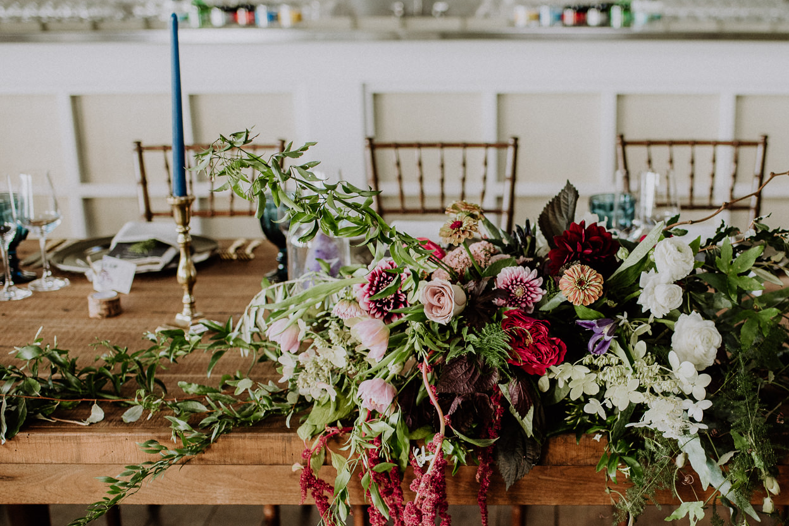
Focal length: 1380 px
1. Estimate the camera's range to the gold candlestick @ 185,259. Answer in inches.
Depth: 84.0 in.
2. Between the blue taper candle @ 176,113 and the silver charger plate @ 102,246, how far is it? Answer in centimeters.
Roughly 81.7 cm.
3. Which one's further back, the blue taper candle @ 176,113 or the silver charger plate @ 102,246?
I think the silver charger plate.
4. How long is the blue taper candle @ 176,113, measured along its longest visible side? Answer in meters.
It comes to about 0.259 m.
